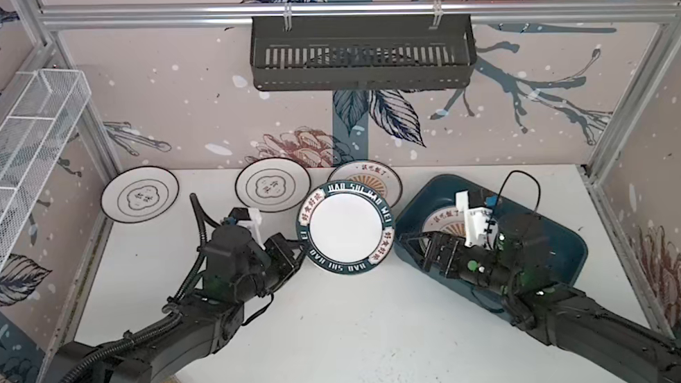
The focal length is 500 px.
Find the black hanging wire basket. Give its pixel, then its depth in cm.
(435, 52), 95.2 cm
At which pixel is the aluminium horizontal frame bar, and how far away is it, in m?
(50, 10), 0.938 m
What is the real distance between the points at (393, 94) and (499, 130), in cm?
28.0
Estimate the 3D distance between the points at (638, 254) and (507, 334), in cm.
39.6
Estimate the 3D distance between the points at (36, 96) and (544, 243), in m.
0.876
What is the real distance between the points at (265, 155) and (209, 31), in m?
0.323
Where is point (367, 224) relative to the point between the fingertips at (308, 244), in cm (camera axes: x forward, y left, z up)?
2.8, -10.6, 3.5
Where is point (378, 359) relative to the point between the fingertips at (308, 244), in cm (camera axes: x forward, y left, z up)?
3.7, -12.7, -21.3
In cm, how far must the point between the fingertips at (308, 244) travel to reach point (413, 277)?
26.5
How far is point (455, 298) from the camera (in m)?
0.997
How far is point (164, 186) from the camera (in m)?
1.200
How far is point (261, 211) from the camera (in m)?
1.143
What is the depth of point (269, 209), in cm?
114.5
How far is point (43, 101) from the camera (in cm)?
92.0
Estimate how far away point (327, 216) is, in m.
0.919
